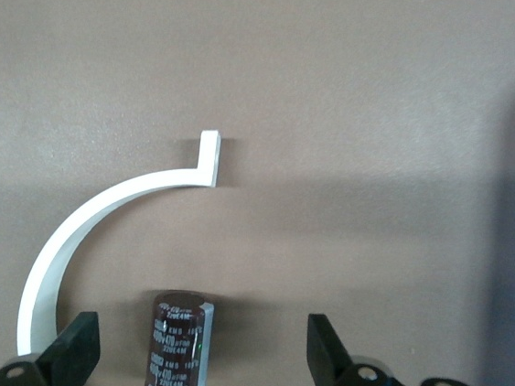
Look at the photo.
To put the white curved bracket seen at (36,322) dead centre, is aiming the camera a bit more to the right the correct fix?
no
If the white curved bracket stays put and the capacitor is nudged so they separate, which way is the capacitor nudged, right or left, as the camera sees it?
right
